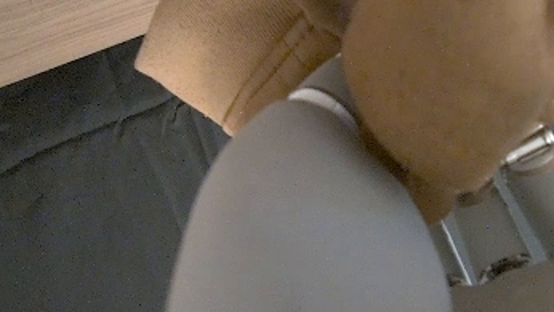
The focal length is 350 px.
* **depth of the point at (x=151, y=80):** 0.695 m
* **the point at (x=80, y=240) depth from viewpoint:** 0.764 m
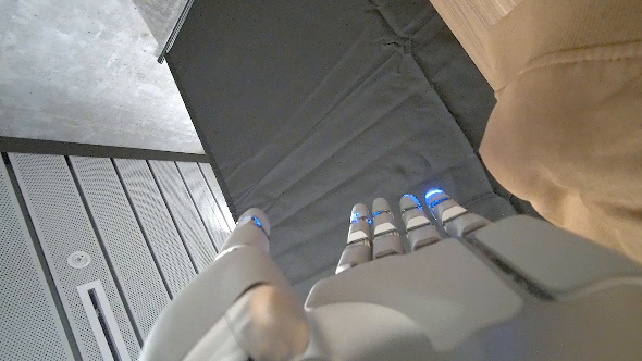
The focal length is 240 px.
* **depth of the point at (x=97, y=324):** 0.982 m
* **the point at (x=150, y=202) depth from viewpoint:** 1.475 m
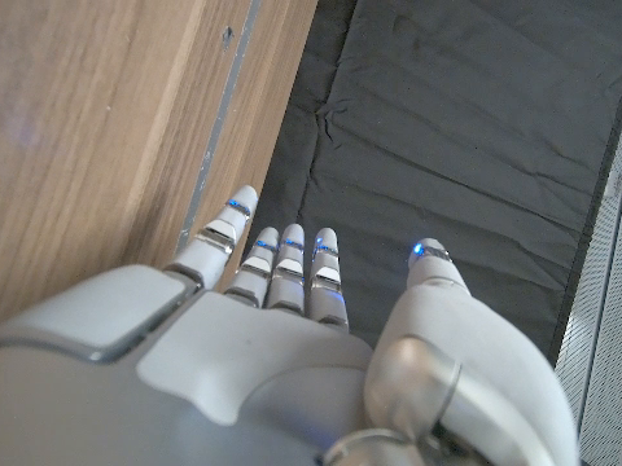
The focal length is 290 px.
* **depth of the point at (x=99, y=79):** 0.133 m
* **the point at (x=135, y=150) depth from viewpoint:** 0.168 m
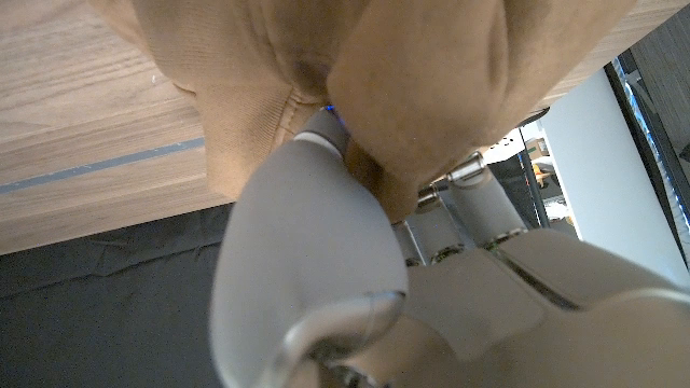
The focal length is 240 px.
* **depth of the point at (x=628, y=135):** 1.320 m
* **the point at (x=161, y=148) depth from viewpoint:** 0.295 m
